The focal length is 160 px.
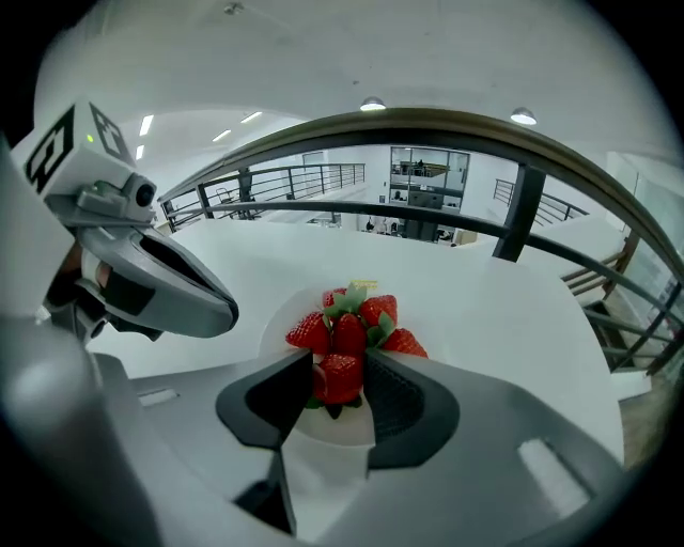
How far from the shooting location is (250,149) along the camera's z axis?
16.80 inches

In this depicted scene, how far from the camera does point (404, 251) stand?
10.05 inches

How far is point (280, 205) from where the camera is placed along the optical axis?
1.796 ft

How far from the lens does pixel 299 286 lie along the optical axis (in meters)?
0.201

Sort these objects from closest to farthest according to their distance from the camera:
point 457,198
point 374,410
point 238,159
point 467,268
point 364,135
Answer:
point 374,410, point 467,268, point 364,135, point 238,159, point 457,198

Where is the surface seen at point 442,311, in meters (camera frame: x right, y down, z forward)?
(0.107, 0.044, 0.153)

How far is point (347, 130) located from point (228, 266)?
388mm

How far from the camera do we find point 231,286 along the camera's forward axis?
212 millimetres

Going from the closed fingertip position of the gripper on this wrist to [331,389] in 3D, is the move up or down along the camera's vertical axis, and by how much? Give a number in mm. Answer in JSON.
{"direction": "down", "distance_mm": 28}

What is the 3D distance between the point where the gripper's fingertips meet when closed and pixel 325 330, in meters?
0.013

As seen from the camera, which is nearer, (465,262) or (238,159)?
(465,262)

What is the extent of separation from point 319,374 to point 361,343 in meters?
0.037

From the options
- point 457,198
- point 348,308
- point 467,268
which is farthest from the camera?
point 457,198

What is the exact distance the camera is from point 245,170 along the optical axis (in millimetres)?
2377

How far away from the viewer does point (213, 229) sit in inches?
18.52

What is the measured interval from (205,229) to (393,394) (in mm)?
712

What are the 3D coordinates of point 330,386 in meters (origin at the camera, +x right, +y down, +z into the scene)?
(-0.008, 0.078, 0.095)

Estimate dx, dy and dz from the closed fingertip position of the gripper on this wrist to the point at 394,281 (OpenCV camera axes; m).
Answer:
(0.073, -0.039, 0.090)

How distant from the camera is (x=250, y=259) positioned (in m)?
0.270

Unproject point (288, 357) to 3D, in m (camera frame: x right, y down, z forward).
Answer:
(-0.034, 0.055, 0.092)

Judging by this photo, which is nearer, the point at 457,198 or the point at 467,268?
the point at 467,268

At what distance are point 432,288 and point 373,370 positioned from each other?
0.436ft

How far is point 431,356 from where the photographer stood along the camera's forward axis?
0.117m

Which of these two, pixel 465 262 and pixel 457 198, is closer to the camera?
pixel 465 262

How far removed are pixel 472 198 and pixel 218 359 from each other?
7583 millimetres

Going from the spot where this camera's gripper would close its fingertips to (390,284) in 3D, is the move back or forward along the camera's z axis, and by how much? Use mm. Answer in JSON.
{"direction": "forward", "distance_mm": 86}

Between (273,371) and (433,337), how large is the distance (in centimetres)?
13.4
